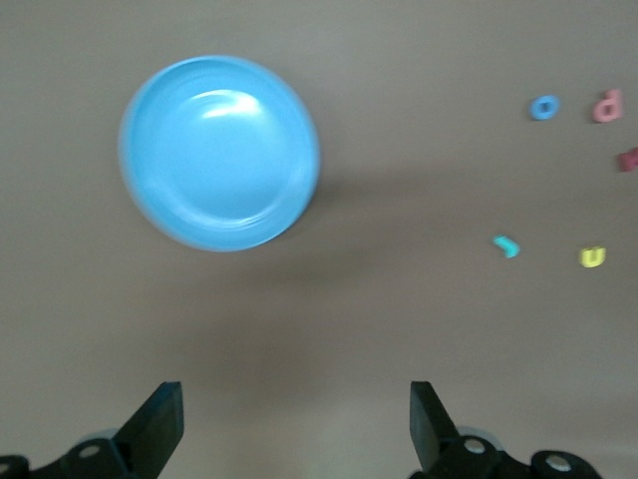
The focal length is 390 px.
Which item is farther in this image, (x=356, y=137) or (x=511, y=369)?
(x=511, y=369)

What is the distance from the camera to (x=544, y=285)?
0.495 metres

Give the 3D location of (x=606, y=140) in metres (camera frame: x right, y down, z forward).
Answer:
(0.327, -0.119, 0.440)

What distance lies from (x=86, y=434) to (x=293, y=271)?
372 mm

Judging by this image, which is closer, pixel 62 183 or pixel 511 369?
pixel 62 183

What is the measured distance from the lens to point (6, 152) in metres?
0.407

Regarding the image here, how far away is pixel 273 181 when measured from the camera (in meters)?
0.427

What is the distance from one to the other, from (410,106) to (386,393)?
37.4 cm

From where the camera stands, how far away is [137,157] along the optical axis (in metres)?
0.400

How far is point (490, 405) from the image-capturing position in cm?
55.0

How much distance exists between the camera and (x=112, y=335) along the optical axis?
48.0 cm

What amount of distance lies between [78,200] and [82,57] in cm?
14.8

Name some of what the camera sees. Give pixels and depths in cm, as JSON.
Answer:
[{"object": "blue plate", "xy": [219, 150], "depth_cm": 41.4}]

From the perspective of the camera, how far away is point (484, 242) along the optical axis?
0.471 metres

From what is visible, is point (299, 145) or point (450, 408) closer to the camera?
point (299, 145)

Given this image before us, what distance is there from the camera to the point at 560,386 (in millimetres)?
547

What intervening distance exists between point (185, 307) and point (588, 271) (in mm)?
513

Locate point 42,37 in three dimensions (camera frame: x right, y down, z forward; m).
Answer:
(-0.274, -0.202, 0.376)
